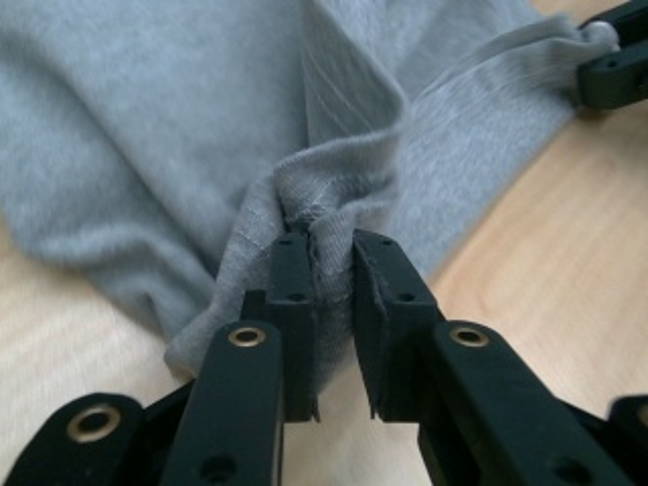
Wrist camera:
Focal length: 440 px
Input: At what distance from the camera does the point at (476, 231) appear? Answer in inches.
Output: About 6.3 inches.
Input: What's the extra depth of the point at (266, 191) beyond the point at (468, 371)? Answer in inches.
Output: About 1.7 inches.
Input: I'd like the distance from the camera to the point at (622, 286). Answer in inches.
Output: About 6.4 inches.
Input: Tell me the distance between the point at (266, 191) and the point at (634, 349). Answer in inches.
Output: About 5.1 inches.
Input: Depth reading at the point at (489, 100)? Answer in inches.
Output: About 7.0 inches.
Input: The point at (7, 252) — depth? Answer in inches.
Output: About 4.8 inches.
